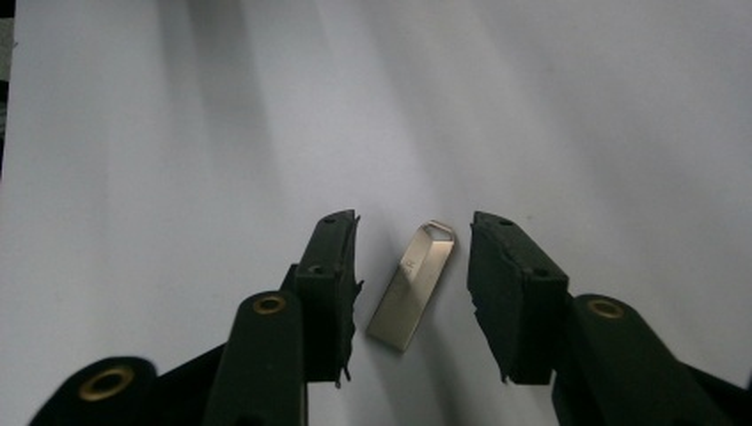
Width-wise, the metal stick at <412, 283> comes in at 1.2 cm.
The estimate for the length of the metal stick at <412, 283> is 3.9 cm.
